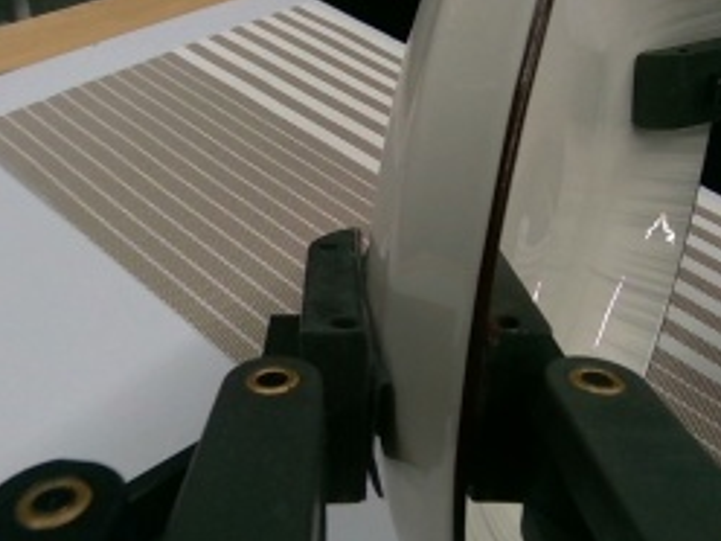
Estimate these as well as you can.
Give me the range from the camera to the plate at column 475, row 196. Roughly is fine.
3 in
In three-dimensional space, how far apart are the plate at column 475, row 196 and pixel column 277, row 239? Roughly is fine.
10 in
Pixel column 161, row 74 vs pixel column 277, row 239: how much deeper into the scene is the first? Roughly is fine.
4 in
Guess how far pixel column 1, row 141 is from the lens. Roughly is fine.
14 in
